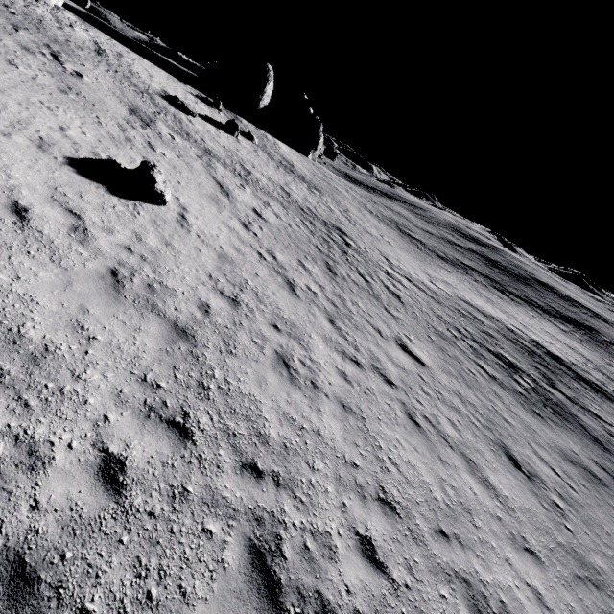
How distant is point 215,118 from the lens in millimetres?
28875

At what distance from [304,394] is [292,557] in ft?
10.3

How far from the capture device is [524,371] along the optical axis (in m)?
17.8

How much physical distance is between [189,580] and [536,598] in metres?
6.88

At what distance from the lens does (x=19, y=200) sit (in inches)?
258

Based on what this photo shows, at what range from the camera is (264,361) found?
7.19 metres

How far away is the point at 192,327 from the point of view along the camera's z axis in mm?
6707

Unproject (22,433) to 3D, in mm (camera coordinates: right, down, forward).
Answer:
(-3429, 1521, 3701)

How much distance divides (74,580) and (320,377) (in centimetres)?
564

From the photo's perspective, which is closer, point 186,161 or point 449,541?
point 449,541

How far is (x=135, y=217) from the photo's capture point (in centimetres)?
870

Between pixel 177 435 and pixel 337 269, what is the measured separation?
12.3 metres

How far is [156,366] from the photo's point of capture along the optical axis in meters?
5.46

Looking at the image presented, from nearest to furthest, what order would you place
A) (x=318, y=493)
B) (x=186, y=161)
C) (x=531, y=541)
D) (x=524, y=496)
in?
(x=318, y=493)
(x=531, y=541)
(x=524, y=496)
(x=186, y=161)

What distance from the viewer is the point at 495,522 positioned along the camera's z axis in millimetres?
7125

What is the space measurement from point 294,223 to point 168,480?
15786mm

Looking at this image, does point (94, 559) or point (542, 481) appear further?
point (542, 481)

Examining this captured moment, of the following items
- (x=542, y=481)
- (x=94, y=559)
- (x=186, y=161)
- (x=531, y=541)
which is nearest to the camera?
(x=94, y=559)

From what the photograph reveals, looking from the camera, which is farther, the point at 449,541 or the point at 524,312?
the point at 524,312

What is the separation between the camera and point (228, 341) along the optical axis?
7.04 m

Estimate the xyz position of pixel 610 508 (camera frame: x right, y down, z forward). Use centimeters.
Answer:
(1011, 672, 1022)

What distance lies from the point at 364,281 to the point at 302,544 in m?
13.3

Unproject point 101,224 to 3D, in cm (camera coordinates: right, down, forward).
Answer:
(-507, -204, 756)
